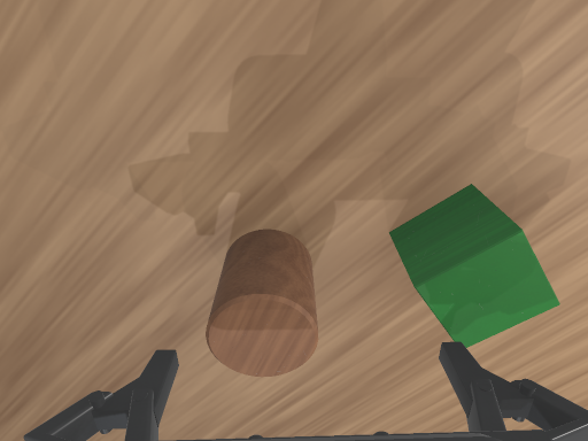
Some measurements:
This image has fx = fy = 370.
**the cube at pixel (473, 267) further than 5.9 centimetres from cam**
yes

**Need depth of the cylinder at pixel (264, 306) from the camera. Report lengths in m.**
0.141 metres

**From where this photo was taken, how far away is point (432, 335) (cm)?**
22.0 centimetres

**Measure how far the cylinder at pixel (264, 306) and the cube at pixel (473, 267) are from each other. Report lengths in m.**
0.081 metres

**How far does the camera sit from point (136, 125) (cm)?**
16.0 centimetres

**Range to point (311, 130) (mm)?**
162 millimetres

